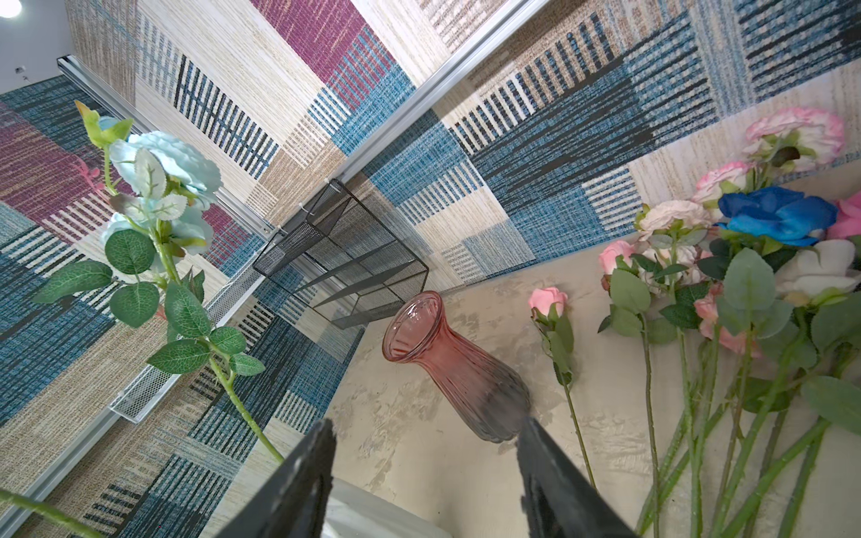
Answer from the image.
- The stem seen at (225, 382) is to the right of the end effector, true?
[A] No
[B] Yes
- [A] No
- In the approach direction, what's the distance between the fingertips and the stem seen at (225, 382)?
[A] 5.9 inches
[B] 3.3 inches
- [A] 5.9 inches
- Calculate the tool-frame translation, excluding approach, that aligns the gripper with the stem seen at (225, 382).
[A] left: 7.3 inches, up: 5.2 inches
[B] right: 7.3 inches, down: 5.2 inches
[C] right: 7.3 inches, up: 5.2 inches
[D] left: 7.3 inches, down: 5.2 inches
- [D] left: 7.3 inches, down: 5.2 inches
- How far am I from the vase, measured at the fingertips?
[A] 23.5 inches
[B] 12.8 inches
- [B] 12.8 inches
